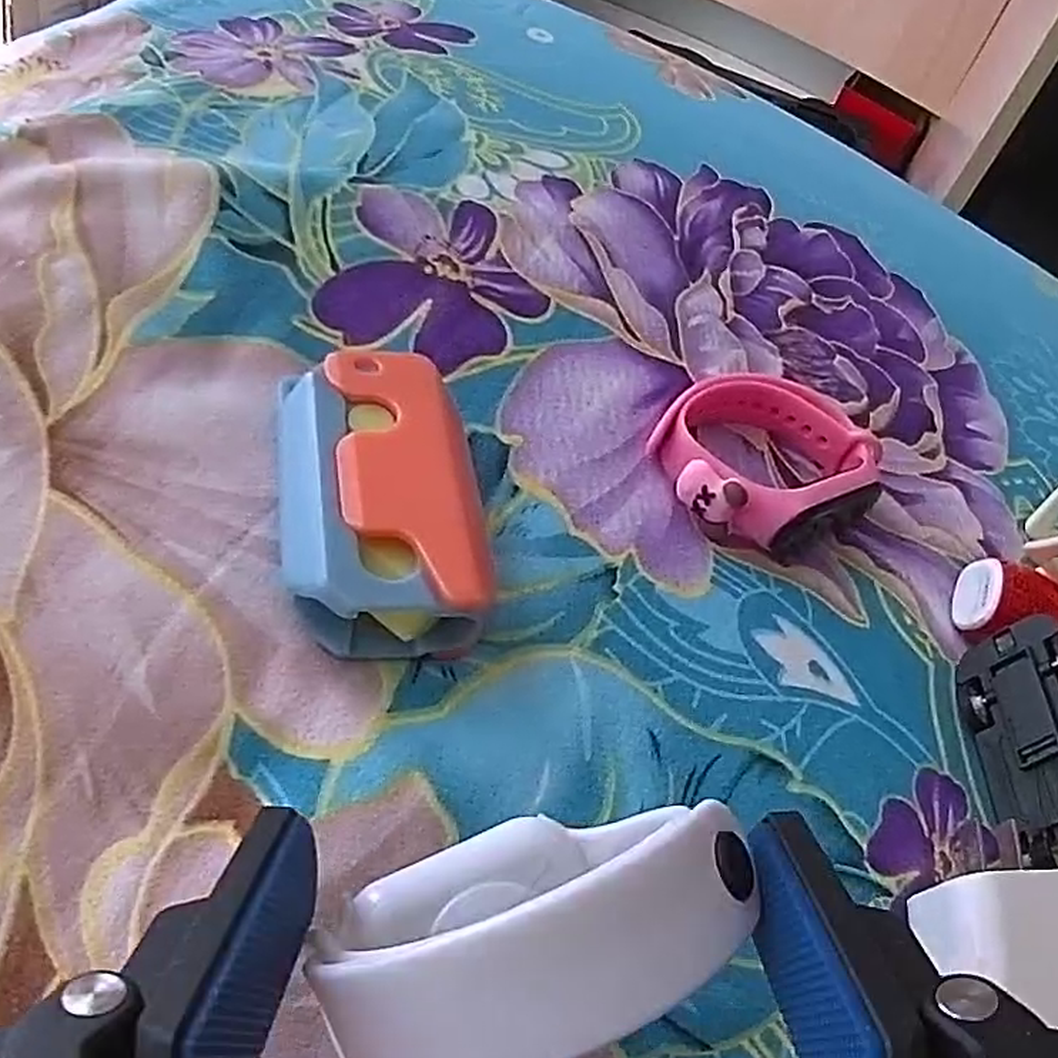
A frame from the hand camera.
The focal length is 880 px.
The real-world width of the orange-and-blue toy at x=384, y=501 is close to 4 centimetres.
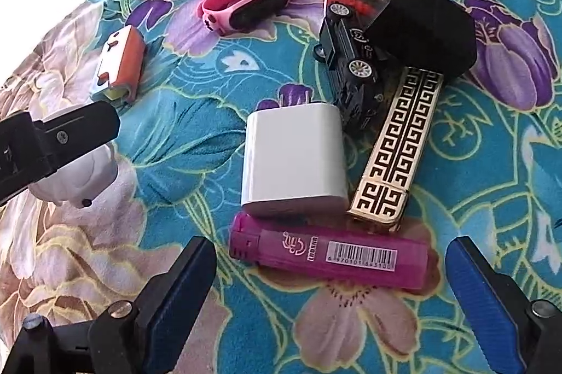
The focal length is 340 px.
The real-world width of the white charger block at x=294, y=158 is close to 4 centimetres.
